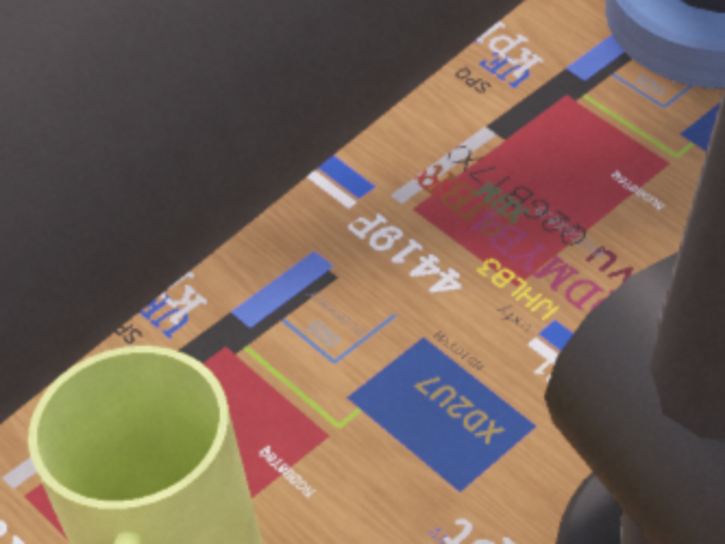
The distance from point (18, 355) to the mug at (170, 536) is 32.1 centimetres.
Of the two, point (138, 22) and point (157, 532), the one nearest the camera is point (138, 22).
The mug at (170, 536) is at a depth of 59.9 centimetres.
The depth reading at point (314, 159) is 30.0 centimetres.
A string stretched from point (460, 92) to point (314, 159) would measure 58.0 centimetres.
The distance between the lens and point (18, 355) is 29.0 centimetres.
